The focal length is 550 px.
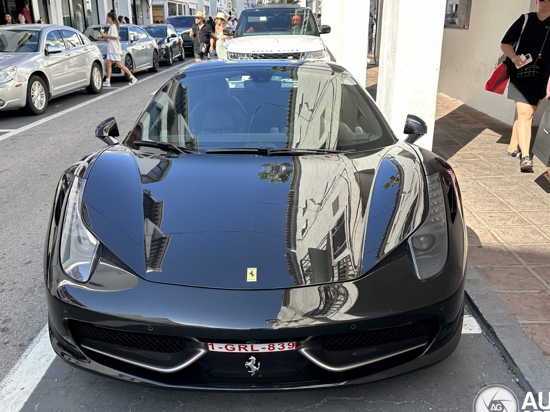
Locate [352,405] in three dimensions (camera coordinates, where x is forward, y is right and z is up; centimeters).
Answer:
(242, 34, -87)

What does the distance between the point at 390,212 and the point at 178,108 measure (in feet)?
5.34

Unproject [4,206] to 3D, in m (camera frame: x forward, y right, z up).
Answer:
(5.18, -2.54, 0.00)

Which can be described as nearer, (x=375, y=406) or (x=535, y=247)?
(x=375, y=406)

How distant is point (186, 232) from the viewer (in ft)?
7.98

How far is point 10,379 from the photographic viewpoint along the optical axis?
2.65 m

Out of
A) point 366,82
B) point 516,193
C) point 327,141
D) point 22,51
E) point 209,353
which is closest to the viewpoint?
point 209,353

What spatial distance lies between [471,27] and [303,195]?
29.4 feet

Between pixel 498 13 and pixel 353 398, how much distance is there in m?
8.22

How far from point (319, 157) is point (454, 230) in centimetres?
87

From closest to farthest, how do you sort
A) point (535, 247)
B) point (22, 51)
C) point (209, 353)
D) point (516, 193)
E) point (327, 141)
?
point (209, 353)
point (327, 141)
point (535, 247)
point (516, 193)
point (22, 51)

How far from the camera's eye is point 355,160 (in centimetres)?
305

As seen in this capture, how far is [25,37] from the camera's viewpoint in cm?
1045

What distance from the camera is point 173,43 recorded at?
19823mm

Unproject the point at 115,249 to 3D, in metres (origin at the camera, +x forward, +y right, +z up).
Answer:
(2.38, -0.69, -0.19)

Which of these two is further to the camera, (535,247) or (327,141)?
(535,247)

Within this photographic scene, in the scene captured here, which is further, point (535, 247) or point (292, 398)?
point (535, 247)

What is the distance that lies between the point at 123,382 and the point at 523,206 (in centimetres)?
390

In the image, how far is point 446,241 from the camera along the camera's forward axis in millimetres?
2467

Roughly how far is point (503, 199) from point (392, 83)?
5.50ft

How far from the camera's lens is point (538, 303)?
3.22 m

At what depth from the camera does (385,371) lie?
2219mm

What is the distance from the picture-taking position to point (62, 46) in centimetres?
1110
